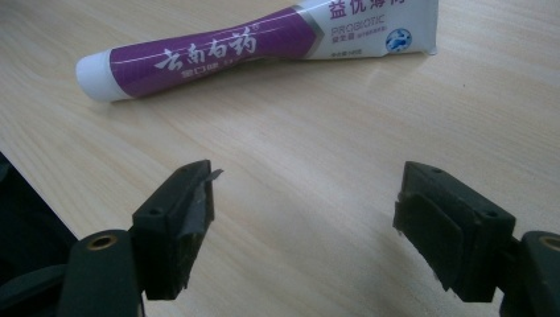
How far apart, point to point, are pixel x=27, y=132 and the toothpaste at x=251, y=42?
~15.8 cm.
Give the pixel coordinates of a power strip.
Can't see any power strip.
